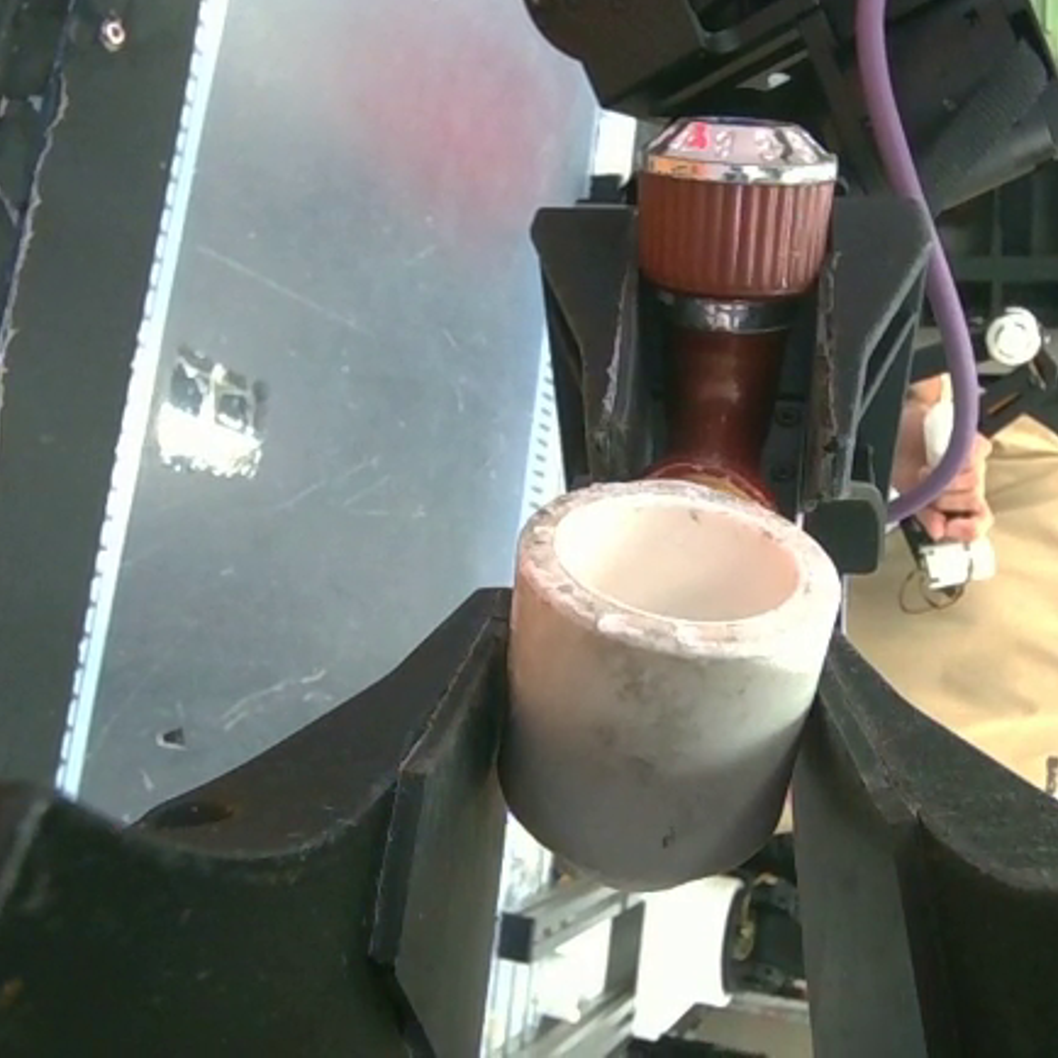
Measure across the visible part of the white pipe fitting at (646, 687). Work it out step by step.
Real size ≈ 4.4 cm
Edges: (592, 875), (705, 489)
Size in the image = √((705 − 592)² + (875 − 489)²) = 402 px
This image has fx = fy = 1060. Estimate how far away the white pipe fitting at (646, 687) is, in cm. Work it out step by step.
Distance from the camera = focal length × real size ÷ size in the image = 1060 × 4.4 ÷ 402 = 11.6 cm
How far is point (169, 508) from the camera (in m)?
0.405
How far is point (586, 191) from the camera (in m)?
0.793
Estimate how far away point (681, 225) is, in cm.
19.1
